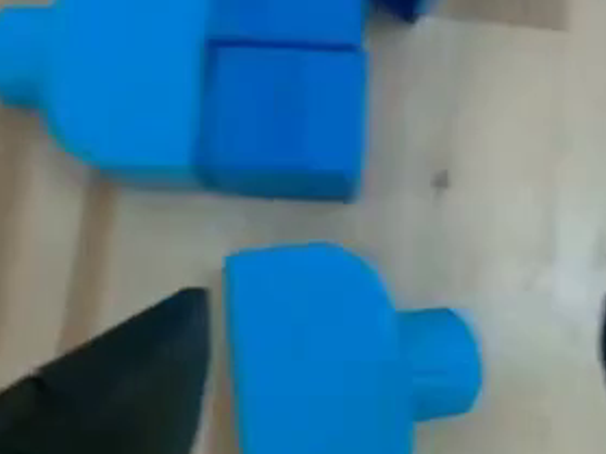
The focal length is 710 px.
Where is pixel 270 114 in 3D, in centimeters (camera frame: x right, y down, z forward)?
(-0.8, -2.7, 16.9)

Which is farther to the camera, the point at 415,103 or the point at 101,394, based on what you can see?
the point at 415,103

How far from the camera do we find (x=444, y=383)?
0.524ft

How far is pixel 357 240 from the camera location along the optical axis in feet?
0.65

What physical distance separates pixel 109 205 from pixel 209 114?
0.05 meters

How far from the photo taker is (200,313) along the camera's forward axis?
10.2cm

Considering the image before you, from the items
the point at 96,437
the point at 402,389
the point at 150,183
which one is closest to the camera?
the point at 96,437

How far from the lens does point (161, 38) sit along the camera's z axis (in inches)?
6.79

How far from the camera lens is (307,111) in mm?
169

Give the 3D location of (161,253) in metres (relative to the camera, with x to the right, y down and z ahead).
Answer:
(-0.039, 0.007, 0.198)

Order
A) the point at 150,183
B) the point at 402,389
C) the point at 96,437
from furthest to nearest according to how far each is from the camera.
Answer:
the point at 150,183 → the point at 402,389 → the point at 96,437

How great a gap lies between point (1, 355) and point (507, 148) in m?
0.15

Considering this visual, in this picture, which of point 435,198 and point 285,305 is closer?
point 285,305

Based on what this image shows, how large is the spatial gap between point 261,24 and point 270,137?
29 millimetres

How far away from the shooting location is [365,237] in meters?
0.20

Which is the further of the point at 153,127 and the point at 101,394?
the point at 153,127

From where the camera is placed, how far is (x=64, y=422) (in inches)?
2.63

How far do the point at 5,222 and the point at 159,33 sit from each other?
7.1cm

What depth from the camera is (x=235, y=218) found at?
0.20 meters

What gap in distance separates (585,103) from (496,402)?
9.0 cm

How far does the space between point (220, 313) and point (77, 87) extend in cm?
6.9

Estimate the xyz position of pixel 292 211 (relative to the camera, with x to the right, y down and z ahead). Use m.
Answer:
(-0.003, -0.004, 0.199)

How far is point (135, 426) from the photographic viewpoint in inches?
3.16
